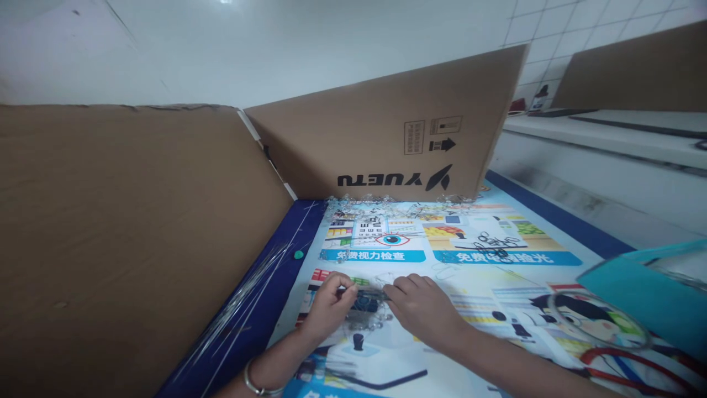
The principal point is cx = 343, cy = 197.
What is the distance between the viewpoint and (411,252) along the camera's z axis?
412 mm

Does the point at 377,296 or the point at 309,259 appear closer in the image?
the point at 377,296

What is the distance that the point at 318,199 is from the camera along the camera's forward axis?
29.68 inches

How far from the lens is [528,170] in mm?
637

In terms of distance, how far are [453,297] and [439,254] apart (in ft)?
0.362

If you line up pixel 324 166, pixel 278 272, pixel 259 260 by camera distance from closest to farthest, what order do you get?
pixel 278 272 < pixel 259 260 < pixel 324 166

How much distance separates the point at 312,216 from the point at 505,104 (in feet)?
2.061

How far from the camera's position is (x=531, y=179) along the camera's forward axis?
0.631 m

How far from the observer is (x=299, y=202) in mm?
757

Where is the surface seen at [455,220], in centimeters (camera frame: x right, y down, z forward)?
(31.6, 8.5, 49.1)

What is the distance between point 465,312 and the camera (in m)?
0.285

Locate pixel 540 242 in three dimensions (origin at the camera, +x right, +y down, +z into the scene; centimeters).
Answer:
(43.1, 13.1, 38.1)

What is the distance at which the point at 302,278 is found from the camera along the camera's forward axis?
0.395m

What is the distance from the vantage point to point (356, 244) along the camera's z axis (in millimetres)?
463

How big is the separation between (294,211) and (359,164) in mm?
356

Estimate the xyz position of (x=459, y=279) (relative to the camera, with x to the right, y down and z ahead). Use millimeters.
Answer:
(226, 210, 336)

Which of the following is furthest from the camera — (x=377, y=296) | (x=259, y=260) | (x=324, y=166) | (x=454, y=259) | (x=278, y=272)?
(x=324, y=166)

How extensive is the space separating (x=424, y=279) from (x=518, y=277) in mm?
193

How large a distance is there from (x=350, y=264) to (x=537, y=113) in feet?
3.699

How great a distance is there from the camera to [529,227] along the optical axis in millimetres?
426

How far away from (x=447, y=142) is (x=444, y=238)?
12.67 inches

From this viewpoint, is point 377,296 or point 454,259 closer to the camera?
point 377,296

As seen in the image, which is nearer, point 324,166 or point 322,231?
point 322,231
